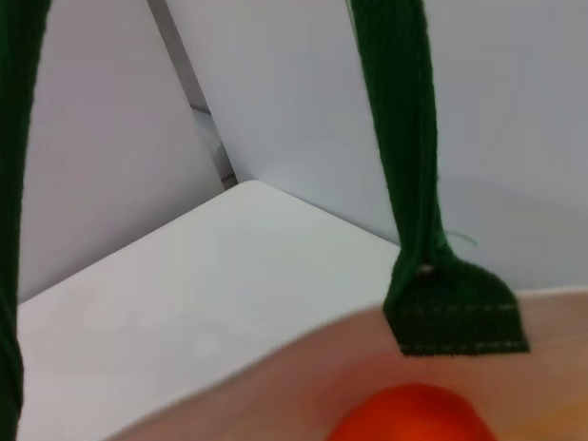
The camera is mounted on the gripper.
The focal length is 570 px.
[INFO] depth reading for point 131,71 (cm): 74.1
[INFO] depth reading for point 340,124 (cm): 55.1
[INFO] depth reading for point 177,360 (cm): 52.5
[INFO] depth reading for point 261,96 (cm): 66.2
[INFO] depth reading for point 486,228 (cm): 44.8
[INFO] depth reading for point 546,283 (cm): 42.5
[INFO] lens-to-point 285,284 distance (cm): 57.3
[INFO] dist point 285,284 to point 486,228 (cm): 21.0
